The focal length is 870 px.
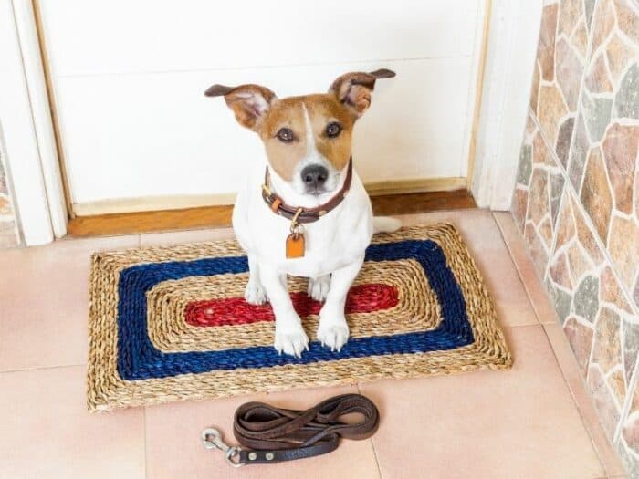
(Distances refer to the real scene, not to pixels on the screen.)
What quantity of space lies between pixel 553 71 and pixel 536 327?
1.99ft

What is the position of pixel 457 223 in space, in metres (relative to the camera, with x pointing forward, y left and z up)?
(2.41, -0.38, 0.05)

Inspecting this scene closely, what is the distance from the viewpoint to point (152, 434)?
1831 millimetres

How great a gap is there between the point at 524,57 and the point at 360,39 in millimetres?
413

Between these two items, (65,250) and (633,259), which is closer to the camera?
(633,259)

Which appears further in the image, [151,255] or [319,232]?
[151,255]

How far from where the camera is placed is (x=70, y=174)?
235cm

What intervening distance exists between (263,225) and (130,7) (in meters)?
0.67

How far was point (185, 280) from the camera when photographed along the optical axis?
221 centimetres

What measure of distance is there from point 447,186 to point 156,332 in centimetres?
96

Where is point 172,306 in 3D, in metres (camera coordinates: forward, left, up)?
(2.14, 0.36, -0.16)

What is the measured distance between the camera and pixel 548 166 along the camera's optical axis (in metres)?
2.12

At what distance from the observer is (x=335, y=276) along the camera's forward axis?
1980 mm

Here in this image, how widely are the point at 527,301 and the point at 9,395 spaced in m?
1.23

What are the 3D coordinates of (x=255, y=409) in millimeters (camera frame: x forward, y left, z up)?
(1843, 136, -359)

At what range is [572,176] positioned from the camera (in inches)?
77.0

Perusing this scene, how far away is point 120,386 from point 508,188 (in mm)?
1170

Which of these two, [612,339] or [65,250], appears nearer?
[612,339]

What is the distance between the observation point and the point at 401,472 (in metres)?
1.76

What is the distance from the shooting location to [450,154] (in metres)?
2.46

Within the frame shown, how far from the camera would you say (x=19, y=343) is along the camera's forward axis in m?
2.04
